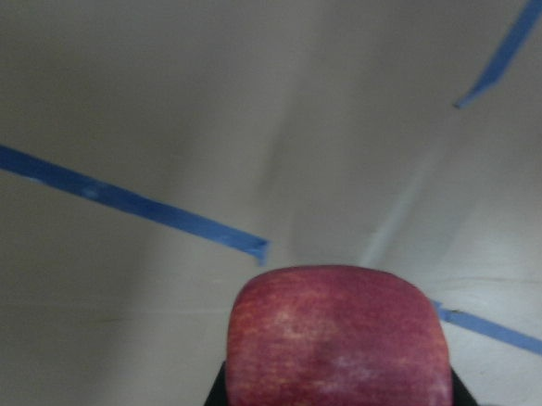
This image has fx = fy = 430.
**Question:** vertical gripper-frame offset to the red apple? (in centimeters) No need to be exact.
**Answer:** Up by 2 centimeters.

